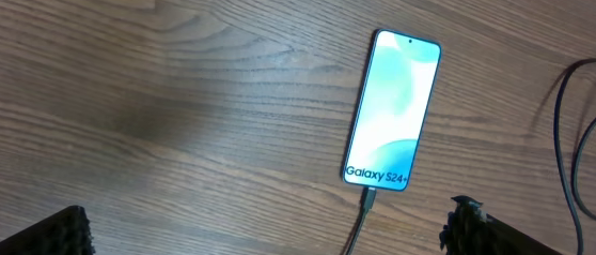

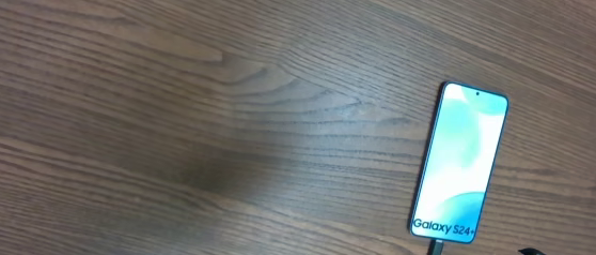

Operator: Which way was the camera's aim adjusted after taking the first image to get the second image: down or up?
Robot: Up
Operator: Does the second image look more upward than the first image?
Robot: Yes
